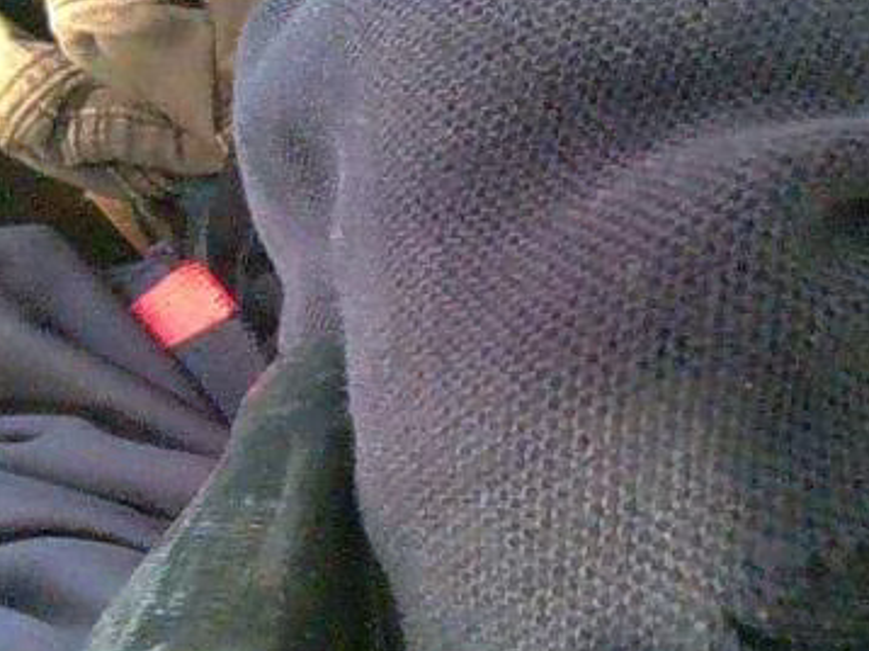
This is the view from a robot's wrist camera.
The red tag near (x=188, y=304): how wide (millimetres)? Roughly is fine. 19 millimeters.
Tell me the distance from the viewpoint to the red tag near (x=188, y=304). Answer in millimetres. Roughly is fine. 217 millimeters.
